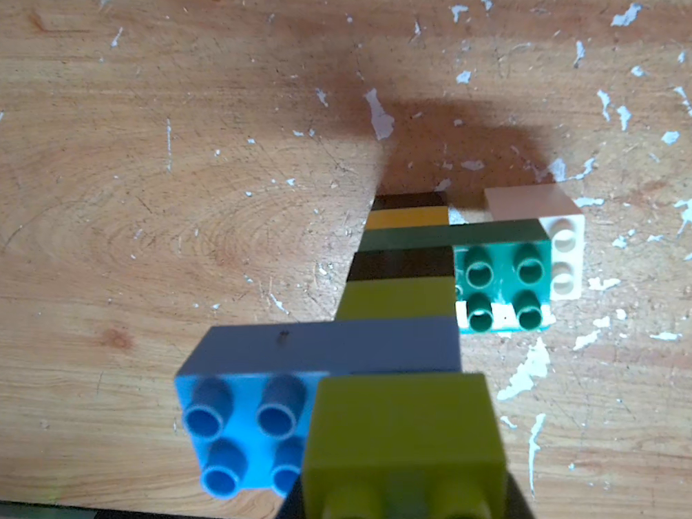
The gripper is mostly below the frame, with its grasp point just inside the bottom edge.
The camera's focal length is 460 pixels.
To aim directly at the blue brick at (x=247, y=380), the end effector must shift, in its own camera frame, up.
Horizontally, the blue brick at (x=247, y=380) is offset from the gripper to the left.
